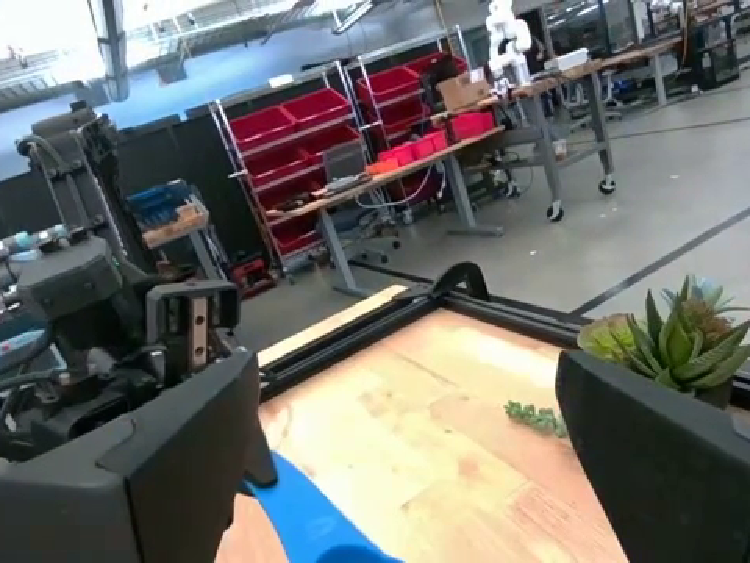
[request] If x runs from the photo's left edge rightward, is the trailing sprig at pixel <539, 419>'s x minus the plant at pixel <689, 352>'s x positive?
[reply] no
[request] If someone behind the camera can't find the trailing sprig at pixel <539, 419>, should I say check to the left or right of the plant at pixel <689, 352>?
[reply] left
